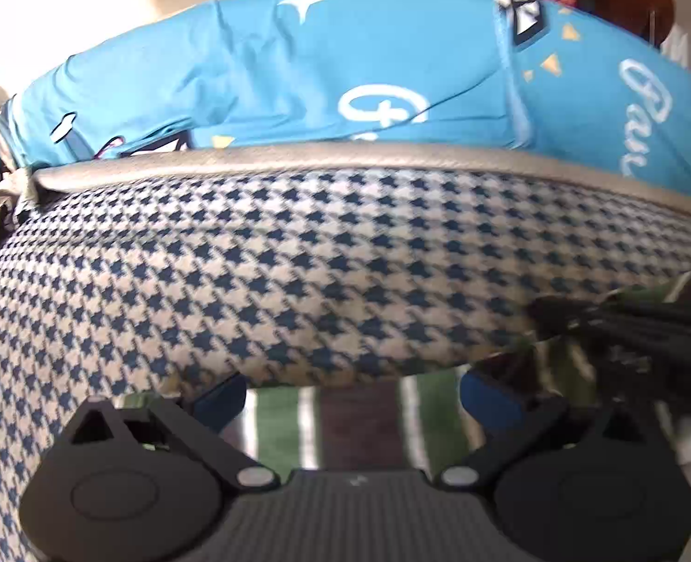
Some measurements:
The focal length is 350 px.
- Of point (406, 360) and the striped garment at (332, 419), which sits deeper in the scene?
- Between point (406, 360) and the striped garment at (332, 419), the greater distance from the camera belongs to point (406, 360).
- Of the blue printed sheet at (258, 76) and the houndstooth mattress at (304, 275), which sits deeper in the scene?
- Between the blue printed sheet at (258, 76) and the houndstooth mattress at (304, 275), the greater distance from the camera belongs to the blue printed sheet.
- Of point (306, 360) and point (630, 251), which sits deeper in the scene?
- Between point (306, 360) and point (630, 251), the greater distance from the camera belongs to point (630, 251).
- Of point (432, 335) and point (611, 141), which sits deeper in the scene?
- Between point (432, 335) and point (611, 141), the greater distance from the camera belongs to point (611, 141).
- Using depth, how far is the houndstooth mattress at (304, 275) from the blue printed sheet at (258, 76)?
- The 3D distance between the houndstooth mattress at (304, 275) and the blue printed sheet at (258, 76) comes to 21.1 centimetres.
